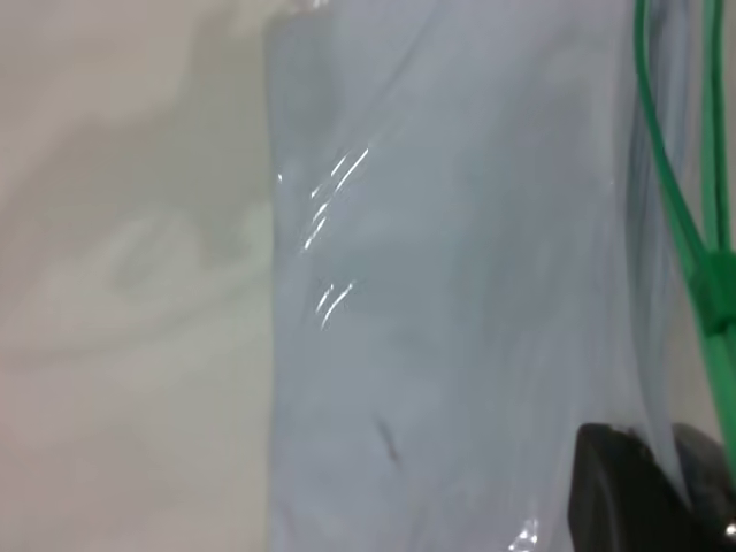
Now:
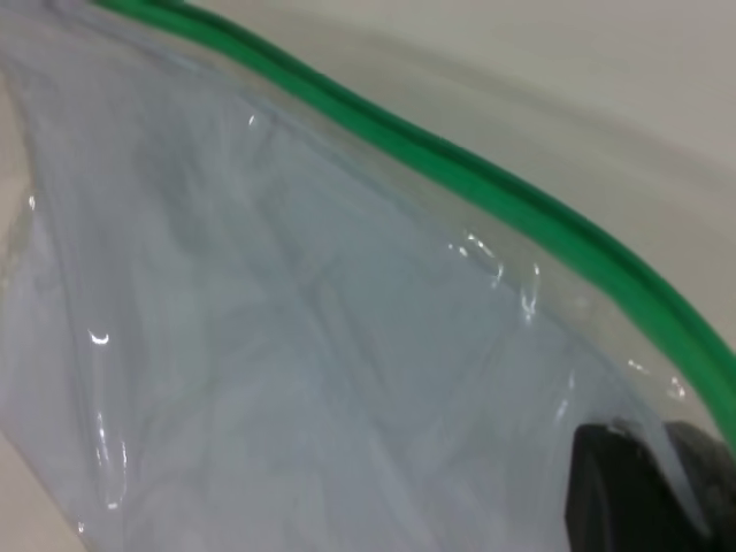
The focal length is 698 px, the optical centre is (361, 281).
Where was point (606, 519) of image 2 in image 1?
on the gripper
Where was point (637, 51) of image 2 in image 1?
out of view
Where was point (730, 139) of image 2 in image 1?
out of view
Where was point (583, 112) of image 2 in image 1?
out of view
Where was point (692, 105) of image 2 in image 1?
out of view
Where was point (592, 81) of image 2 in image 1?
out of view
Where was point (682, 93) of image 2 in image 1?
out of view
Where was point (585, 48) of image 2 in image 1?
out of view
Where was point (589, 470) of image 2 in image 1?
on the gripper
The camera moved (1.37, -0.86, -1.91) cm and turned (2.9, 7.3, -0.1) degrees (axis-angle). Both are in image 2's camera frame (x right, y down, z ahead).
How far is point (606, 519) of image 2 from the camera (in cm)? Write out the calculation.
Match in image 1: it moves with the camera, so can't triangulate
Estimated depth ~ 9.5 cm
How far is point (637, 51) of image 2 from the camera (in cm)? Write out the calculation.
Match in image 1: out of view, so can't triangulate
Estimated depth ~ 26.7 cm
